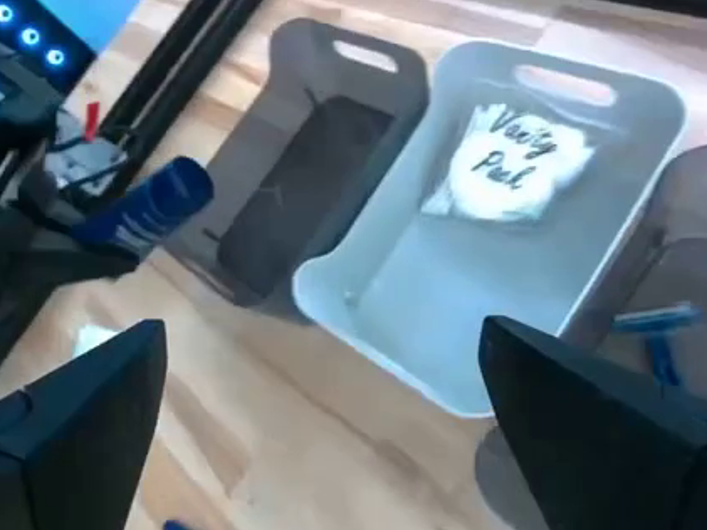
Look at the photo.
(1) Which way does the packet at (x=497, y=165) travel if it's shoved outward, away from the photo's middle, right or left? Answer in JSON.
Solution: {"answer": "right"}
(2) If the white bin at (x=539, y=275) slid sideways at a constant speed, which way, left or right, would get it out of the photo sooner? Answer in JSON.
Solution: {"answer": "right"}
